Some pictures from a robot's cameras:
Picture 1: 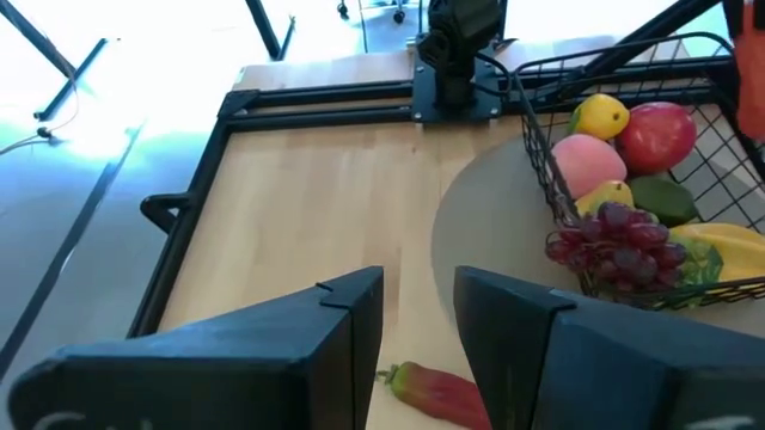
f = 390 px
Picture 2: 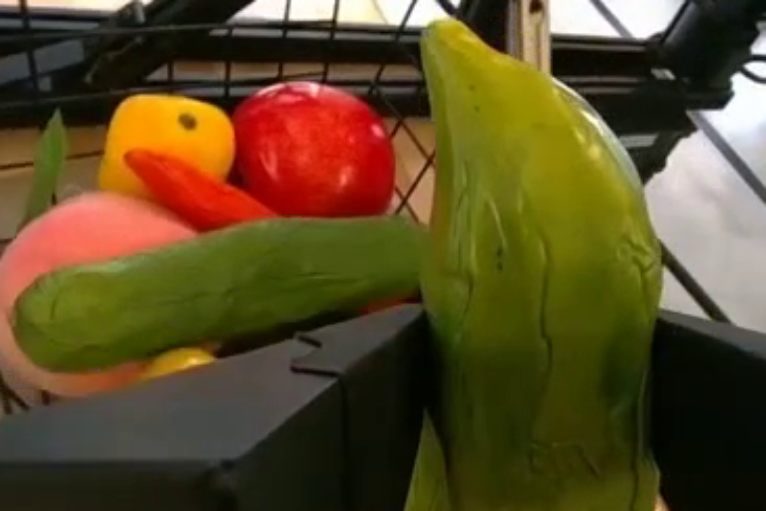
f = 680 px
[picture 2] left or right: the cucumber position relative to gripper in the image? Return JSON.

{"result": "left"}

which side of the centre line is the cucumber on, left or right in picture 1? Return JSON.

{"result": "right"}

